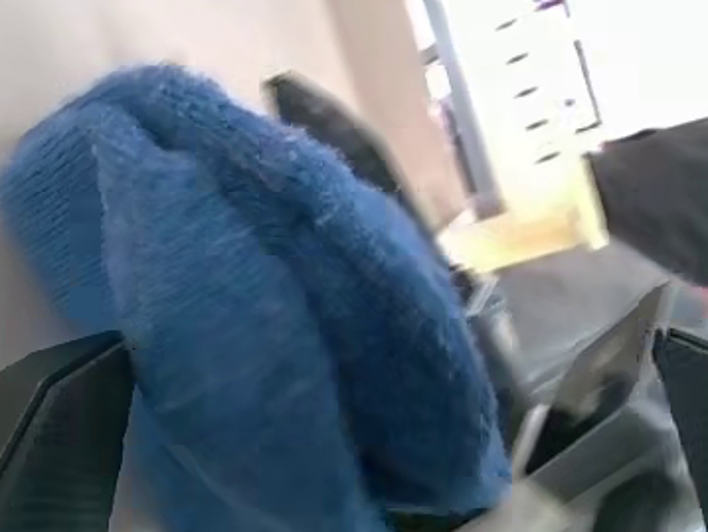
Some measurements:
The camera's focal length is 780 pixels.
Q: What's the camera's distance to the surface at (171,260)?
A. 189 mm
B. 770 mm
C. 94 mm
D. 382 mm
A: C
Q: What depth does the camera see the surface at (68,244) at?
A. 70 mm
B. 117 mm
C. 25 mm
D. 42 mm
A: B
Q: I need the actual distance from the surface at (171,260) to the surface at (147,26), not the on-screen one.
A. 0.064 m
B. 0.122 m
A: B
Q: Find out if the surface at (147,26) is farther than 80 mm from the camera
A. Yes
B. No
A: A
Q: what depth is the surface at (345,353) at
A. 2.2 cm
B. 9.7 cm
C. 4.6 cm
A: B
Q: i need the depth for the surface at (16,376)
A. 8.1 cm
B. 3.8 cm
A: A
